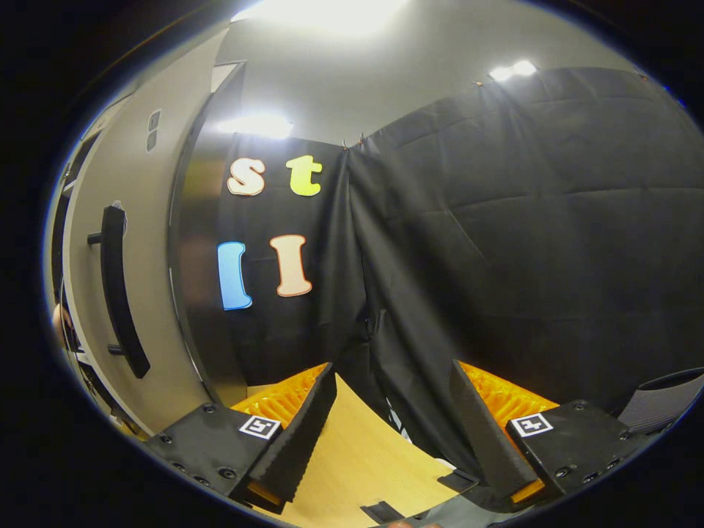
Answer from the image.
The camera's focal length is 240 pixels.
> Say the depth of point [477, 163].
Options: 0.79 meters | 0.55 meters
0.55 meters
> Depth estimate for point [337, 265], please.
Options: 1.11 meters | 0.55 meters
1.11 meters
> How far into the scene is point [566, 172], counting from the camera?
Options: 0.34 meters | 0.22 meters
0.34 meters
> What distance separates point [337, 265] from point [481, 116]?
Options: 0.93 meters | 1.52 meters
0.93 meters
